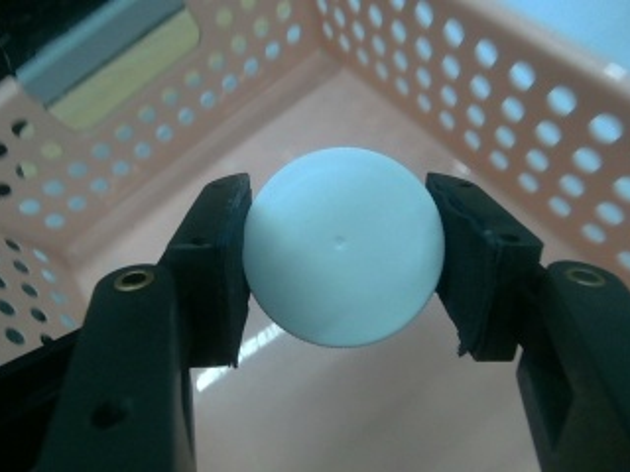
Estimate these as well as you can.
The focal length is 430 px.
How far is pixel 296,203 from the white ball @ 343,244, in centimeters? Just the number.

1.4

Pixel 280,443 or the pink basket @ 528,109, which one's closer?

pink basket @ 528,109

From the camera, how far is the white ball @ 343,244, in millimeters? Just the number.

92

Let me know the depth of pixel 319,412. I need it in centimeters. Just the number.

17.5

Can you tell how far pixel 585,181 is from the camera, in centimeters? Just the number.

14.4

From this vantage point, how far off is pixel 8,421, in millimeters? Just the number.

66

